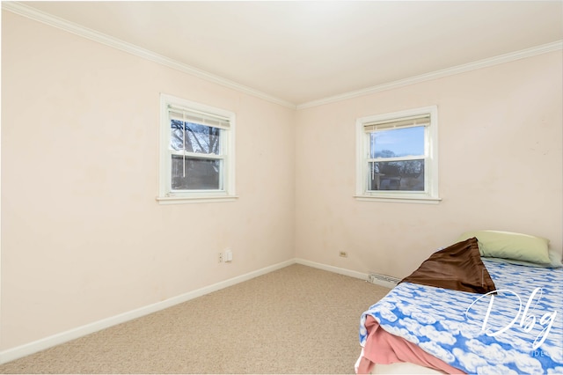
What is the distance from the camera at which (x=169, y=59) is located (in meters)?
2.75

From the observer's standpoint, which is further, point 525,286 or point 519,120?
point 519,120

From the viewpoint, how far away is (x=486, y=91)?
9.09 ft

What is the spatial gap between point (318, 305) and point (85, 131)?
2.65 meters

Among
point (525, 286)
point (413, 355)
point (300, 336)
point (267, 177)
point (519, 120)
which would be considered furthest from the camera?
point (267, 177)

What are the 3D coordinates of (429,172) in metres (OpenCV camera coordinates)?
(1.72, -0.17, 3.18)

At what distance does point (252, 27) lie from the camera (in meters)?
2.20

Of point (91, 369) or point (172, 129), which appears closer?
point (91, 369)

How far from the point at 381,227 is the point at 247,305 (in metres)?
1.88

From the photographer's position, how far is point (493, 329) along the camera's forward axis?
124cm

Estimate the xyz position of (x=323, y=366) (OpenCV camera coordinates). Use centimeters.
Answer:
(28, 120, 185)

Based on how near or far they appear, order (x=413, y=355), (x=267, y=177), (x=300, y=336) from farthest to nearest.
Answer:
(x=267, y=177), (x=300, y=336), (x=413, y=355)

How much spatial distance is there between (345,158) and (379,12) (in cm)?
199

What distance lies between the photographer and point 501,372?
1.11 metres

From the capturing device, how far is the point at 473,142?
2.84 metres

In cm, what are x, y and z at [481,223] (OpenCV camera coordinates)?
(205, 36, 281)

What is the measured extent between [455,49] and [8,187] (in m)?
3.80

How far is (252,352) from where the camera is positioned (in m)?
2.01

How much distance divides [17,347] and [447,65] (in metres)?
4.45

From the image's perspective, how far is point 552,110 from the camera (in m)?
2.48

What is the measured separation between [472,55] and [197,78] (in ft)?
9.21

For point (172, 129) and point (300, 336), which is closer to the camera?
point (300, 336)

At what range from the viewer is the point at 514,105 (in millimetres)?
2633
